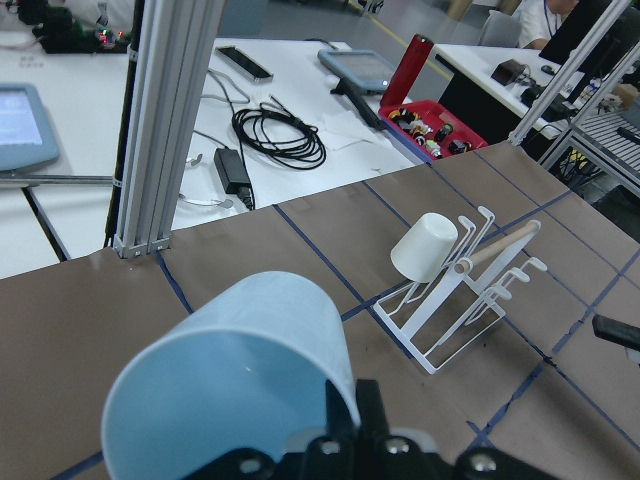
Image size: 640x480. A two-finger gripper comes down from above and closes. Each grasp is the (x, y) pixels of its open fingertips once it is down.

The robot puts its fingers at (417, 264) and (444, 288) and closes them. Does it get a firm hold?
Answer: No

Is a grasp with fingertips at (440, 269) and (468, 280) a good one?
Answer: Yes

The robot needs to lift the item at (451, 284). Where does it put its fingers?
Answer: [[440, 264], [467, 287]]

